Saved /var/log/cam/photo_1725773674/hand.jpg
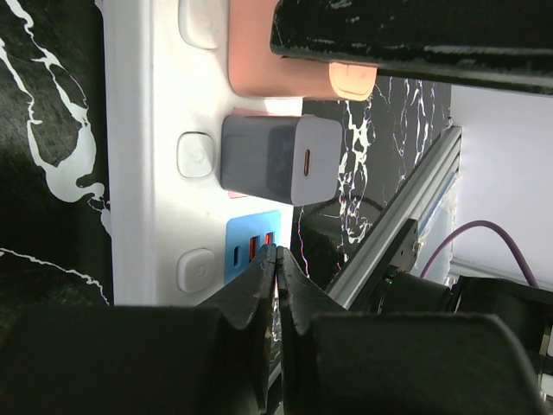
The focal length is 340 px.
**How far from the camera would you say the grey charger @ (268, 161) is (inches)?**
4.2

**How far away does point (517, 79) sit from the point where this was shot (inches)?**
2.2

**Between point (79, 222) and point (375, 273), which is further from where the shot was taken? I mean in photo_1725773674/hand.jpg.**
point (375, 273)

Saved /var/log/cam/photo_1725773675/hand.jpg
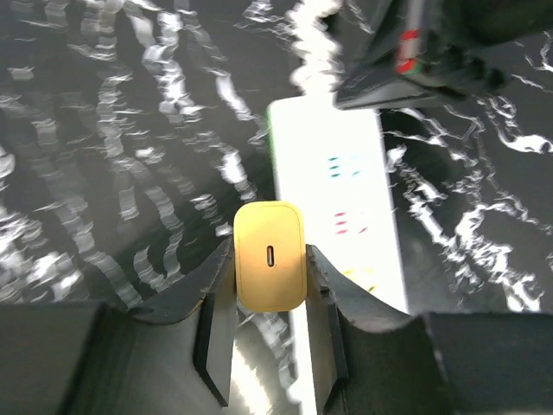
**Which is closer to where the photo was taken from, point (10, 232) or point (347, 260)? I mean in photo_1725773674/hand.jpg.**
point (10, 232)

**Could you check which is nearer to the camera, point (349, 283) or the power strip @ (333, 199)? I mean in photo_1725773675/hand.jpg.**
point (349, 283)

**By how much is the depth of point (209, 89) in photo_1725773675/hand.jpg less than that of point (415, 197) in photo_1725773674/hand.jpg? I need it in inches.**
4.3

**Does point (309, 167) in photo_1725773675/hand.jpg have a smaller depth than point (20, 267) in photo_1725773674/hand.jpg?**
no

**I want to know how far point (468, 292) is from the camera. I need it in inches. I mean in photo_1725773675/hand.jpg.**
10.0

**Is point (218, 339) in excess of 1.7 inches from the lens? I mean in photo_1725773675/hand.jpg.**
yes

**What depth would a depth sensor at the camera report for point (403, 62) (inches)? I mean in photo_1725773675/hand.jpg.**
6.5

